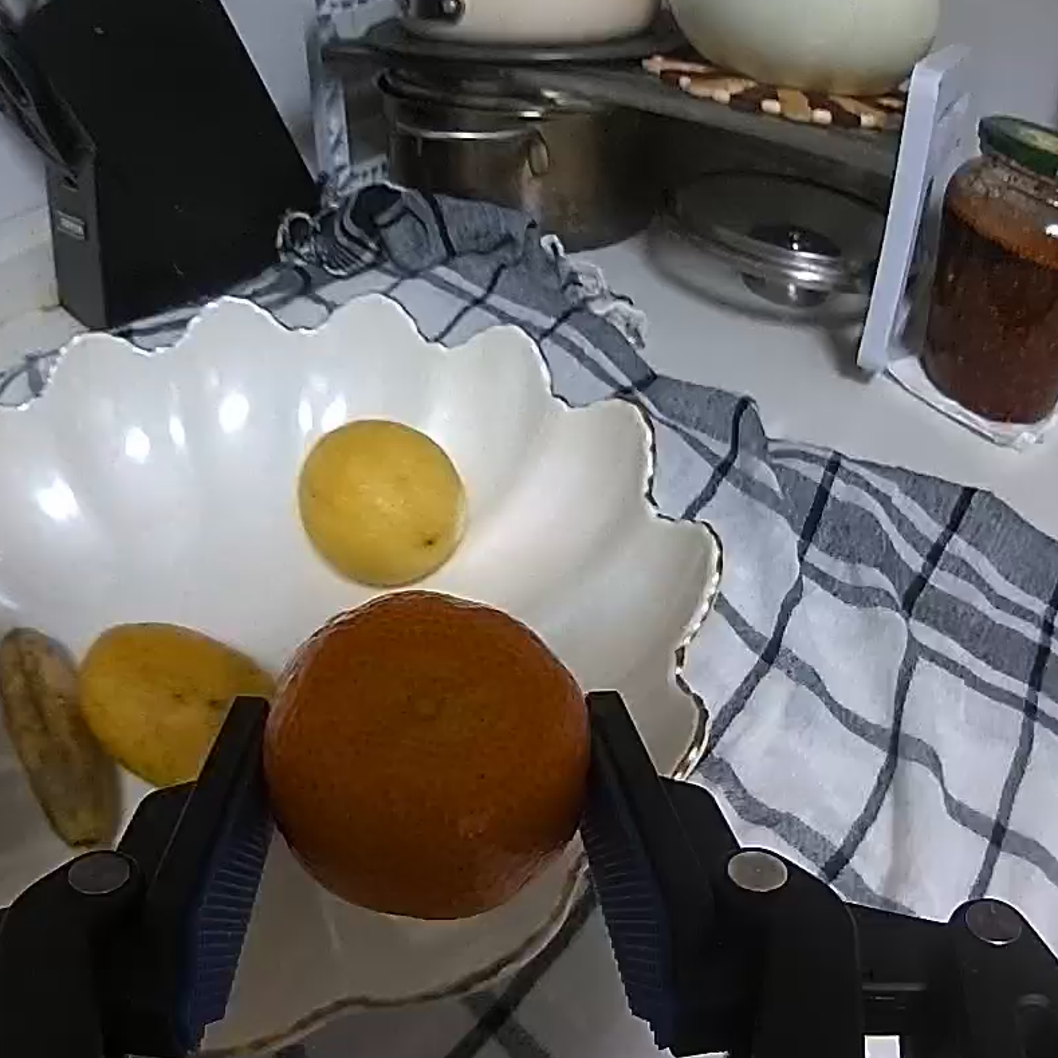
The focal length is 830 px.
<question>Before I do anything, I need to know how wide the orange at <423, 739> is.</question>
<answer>4.1 cm.</answer>
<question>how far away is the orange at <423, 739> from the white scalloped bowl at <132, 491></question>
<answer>26.2 cm.</answer>
